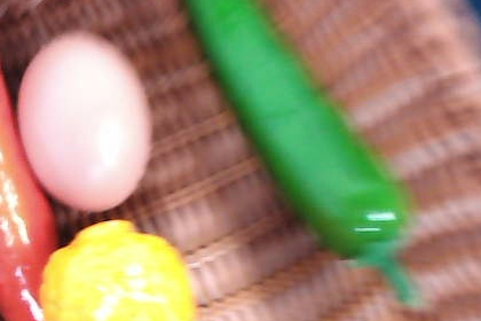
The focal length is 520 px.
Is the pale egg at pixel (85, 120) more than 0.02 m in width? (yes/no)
Yes.
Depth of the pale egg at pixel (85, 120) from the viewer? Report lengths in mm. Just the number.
167
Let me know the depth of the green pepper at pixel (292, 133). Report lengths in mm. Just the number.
176
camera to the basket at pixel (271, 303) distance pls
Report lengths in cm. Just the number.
19.6
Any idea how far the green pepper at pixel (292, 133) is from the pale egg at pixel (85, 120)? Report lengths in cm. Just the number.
6.9
